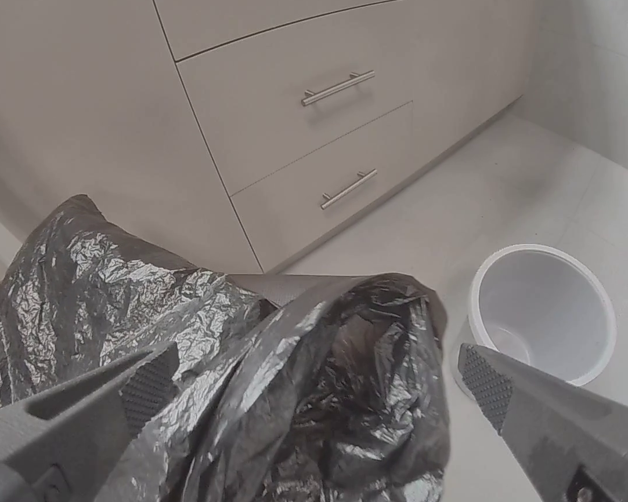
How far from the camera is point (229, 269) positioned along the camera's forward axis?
0.573 meters

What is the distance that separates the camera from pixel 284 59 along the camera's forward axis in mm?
368

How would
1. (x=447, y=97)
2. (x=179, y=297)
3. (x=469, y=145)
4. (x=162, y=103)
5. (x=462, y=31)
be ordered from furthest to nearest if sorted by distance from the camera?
(x=469, y=145)
(x=447, y=97)
(x=462, y=31)
(x=162, y=103)
(x=179, y=297)

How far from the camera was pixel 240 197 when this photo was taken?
481 millimetres

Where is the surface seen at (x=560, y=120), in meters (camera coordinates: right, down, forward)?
(0.997, -0.482, 0.920)

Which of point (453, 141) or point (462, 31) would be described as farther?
point (453, 141)

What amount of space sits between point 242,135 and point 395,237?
0.519 metres

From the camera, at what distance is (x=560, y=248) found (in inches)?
26.68

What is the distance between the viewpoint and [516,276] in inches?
18.70

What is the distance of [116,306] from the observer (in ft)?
0.563

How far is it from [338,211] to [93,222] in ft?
1.682

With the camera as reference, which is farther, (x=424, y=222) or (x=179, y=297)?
(x=424, y=222)

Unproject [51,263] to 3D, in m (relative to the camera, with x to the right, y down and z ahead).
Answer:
(-0.204, 0.018, 0.191)

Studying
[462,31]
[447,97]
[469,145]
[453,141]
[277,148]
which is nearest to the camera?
[277,148]

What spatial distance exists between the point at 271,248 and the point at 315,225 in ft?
0.363

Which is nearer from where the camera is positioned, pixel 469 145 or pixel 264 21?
pixel 264 21

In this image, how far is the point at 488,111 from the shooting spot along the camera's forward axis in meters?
0.848

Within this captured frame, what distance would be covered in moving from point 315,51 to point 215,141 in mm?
202

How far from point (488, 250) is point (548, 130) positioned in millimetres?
762

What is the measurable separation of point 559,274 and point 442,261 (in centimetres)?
31.5

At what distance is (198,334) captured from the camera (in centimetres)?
15.2

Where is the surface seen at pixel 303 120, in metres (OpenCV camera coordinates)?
(-0.016, -0.212, 0.457)

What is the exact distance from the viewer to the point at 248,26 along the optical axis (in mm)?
309
